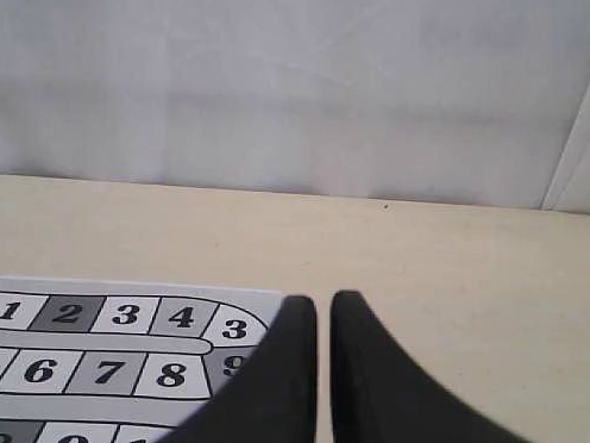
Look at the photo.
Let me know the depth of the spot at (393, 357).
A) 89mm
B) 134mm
A
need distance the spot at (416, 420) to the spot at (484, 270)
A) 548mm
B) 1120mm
A
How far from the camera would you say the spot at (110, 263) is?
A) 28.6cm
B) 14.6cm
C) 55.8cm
C
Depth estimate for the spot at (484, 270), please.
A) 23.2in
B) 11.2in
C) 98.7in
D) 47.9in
A
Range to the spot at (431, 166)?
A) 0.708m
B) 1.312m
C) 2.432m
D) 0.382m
A
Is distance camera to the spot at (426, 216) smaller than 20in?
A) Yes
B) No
B
